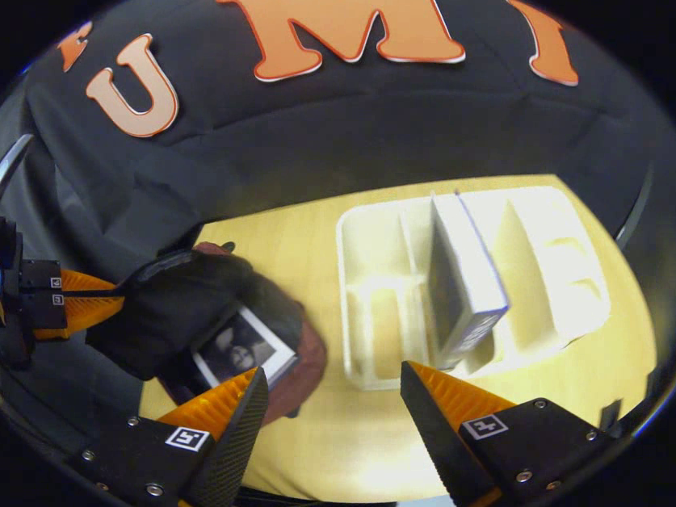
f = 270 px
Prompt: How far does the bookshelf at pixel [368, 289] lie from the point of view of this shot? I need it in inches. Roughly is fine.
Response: 18 inches

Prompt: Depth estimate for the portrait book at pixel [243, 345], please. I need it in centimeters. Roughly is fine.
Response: 38 centimeters

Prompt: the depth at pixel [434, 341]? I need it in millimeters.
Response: 358 millimeters

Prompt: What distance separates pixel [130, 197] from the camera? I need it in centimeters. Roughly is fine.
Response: 52 centimeters

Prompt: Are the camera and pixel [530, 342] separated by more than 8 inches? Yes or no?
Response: yes

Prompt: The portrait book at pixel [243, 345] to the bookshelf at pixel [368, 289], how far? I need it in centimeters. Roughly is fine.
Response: 24 centimeters

